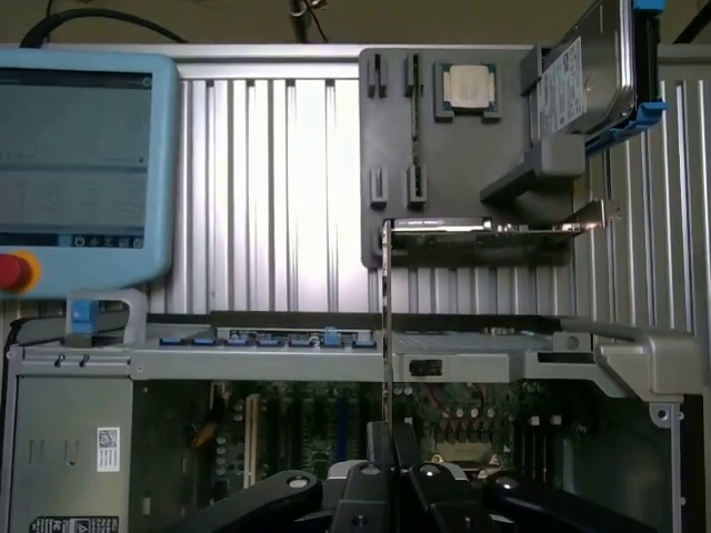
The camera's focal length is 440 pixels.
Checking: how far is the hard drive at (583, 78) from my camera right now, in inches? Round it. 13 in
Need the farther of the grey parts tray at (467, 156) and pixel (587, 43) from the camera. The grey parts tray at (467, 156)
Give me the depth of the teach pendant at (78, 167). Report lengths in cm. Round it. 39 cm
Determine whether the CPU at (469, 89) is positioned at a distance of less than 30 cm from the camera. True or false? False
